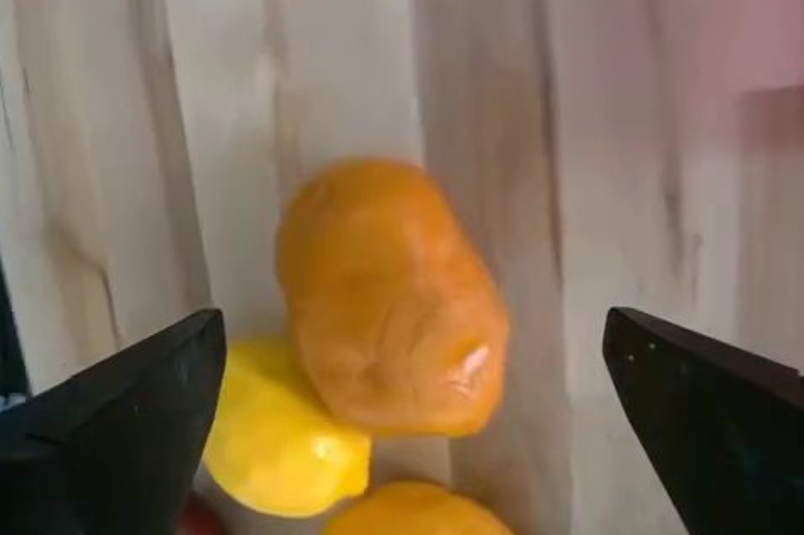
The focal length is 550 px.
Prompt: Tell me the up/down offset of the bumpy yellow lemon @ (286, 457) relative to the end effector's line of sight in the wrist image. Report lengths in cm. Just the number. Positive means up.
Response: -7

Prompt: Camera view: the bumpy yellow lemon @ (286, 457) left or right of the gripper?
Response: left

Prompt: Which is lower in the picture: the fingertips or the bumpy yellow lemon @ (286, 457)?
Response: the bumpy yellow lemon @ (286, 457)

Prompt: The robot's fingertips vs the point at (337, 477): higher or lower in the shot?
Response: higher

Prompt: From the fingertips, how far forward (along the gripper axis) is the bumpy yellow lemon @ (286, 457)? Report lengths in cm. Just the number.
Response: 4

